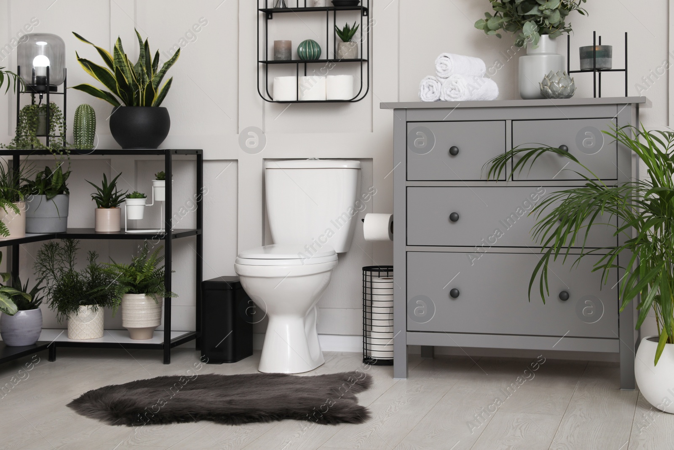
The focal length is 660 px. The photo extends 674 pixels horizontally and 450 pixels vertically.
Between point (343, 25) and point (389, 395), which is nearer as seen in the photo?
point (389, 395)

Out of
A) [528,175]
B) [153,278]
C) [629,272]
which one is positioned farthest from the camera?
[153,278]

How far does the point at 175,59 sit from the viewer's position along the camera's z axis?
9.20 feet

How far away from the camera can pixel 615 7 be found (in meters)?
2.63

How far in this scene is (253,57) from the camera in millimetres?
2975

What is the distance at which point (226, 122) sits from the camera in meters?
3.01

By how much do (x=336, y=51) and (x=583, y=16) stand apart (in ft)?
3.33

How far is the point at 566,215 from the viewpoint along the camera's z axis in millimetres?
1954

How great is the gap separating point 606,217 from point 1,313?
2.43m

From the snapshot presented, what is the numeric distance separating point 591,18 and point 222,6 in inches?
62.4

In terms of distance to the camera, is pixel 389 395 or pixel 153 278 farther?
pixel 153 278

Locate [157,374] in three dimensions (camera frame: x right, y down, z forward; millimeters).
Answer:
(-674, 562, 2494)

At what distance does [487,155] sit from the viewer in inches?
91.8

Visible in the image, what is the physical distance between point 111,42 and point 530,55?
1890mm

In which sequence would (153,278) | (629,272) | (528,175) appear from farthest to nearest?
(153,278)
(528,175)
(629,272)

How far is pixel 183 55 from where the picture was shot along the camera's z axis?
304cm

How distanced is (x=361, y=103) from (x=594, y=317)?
51.1 inches

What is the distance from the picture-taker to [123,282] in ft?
9.02

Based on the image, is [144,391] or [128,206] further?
[128,206]

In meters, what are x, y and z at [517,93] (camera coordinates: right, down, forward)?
(0.75, -0.54, 2.74)

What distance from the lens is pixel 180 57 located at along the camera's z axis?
3049 millimetres

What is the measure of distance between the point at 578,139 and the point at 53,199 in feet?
6.76

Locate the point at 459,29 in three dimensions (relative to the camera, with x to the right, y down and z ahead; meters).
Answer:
(0.51, -0.82, 2.78)
